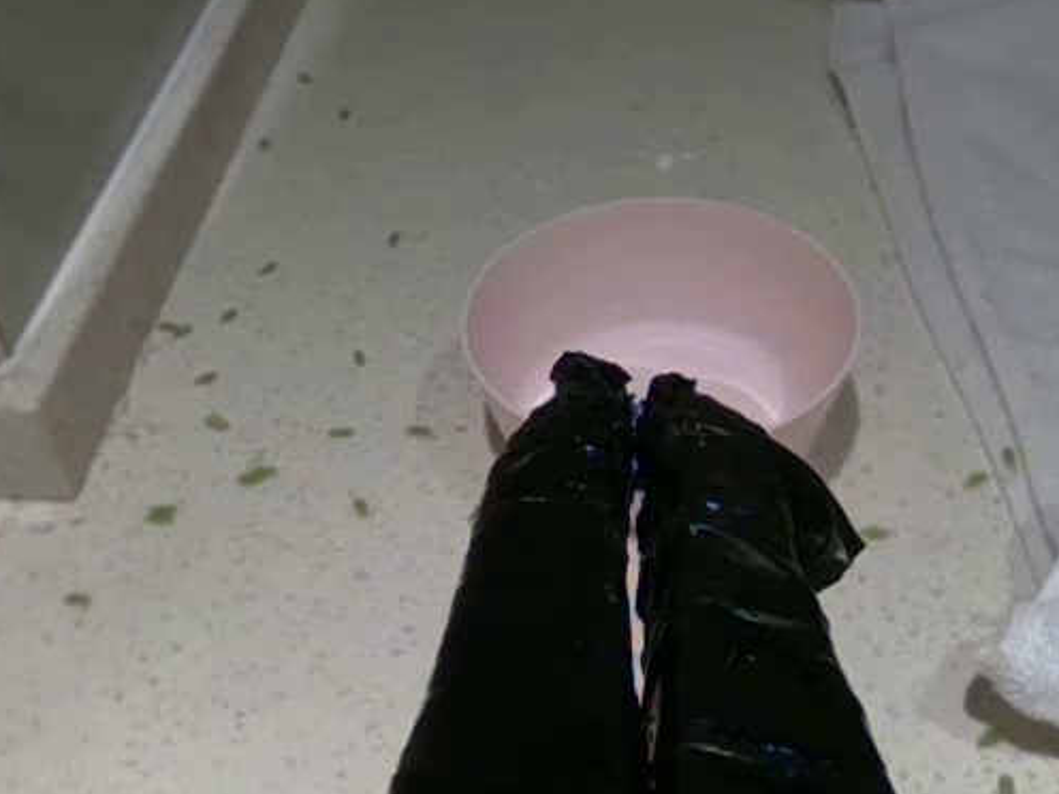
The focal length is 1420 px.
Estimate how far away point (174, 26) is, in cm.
54.0
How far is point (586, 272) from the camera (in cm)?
45.7
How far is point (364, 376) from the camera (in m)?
0.47
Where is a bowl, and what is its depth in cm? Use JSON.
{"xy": [701, 274], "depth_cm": 45.7}
